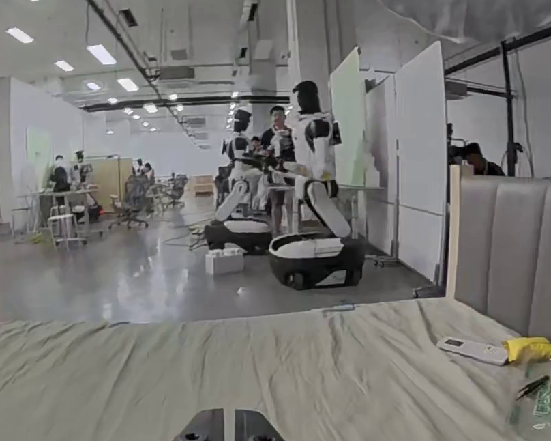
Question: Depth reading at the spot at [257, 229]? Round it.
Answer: About 4.1 meters from the camera.

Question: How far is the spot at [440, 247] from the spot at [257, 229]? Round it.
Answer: 2.0 meters or so.

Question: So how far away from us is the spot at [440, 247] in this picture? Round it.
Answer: It's about 2.7 meters away.

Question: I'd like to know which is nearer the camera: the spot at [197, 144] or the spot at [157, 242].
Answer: The spot at [157, 242] sits closer.

